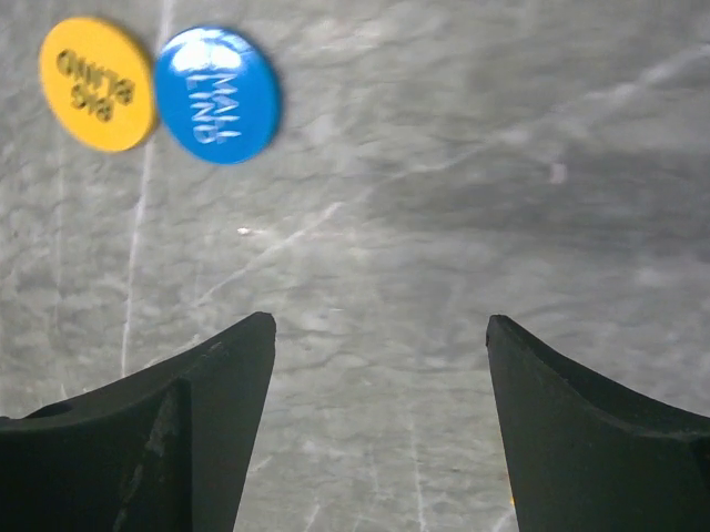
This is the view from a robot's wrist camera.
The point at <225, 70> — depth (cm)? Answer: I'd say 18.0 cm.
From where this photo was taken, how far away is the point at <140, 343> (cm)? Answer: Approximately 26.0 cm.
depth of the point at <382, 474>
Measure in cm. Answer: The camera is 25.1 cm from the point at <382, 474>.
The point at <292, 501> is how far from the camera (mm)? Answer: That's 280 mm.
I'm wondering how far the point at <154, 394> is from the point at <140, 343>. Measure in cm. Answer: Around 19.0 cm, point to point.
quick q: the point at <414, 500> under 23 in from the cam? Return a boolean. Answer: True
